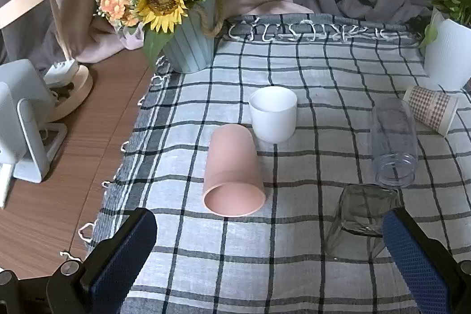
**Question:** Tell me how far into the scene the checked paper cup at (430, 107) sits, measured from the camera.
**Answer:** Roughly 0.399m.

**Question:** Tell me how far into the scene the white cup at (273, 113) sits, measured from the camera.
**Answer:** Roughly 0.370m.

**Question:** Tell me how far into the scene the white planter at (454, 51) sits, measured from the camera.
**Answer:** Roughly 0.436m.

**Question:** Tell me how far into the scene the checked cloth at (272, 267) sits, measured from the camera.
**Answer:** Roughly 0.297m.

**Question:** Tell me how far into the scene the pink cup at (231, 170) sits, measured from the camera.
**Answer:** Roughly 0.309m.

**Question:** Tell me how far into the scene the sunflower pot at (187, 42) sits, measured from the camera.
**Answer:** Roughly 0.491m.

